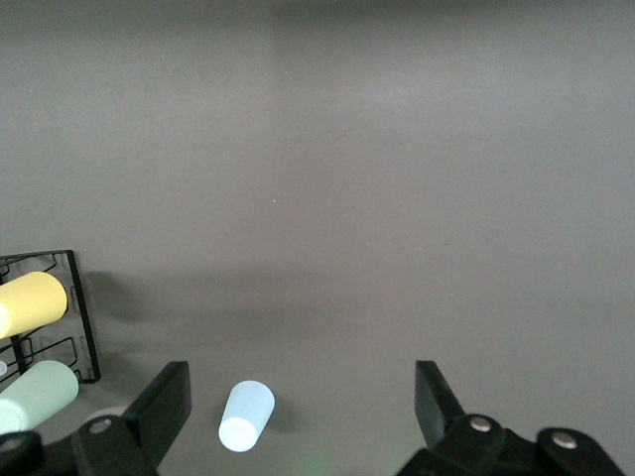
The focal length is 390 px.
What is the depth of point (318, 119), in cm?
52.9
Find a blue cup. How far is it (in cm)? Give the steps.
Pixel: (245, 415)
Endpoints: (225, 409), (266, 423)
Span in the image = √((266 - 225)² + (423 - 409)²) = 43 px
Physical span ≈ 6.6 cm
Depth = focal length · physical span / span in the image = 390 · 6.6 / 43 = 59.9 cm
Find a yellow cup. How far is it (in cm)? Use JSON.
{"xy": [31, 303], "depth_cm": 49.1}
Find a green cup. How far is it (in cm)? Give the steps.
Pixel: (39, 395)
Endpoints: (19, 377), (48, 419)
Span in the image = √((48 - 19)² + (419 - 377)²) = 51 px
Physical span ≈ 6.9 cm
Depth = focal length · physical span / span in the image = 390 · 6.9 / 51 = 52.8 cm
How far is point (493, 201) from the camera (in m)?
0.537
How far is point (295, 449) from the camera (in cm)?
64.8
